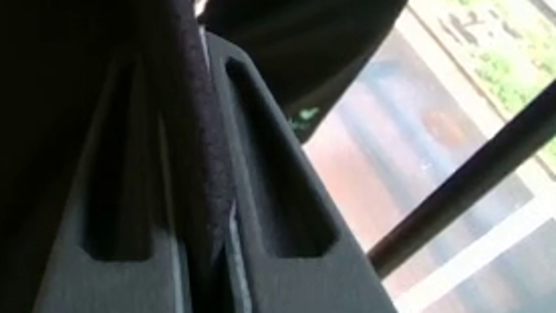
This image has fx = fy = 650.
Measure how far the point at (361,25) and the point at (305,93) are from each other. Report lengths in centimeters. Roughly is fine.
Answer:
10 cm
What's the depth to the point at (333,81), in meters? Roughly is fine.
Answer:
0.65 m
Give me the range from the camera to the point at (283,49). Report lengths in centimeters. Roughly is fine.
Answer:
60 cm
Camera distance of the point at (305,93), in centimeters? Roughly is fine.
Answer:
66 cm
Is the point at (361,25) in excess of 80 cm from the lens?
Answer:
no
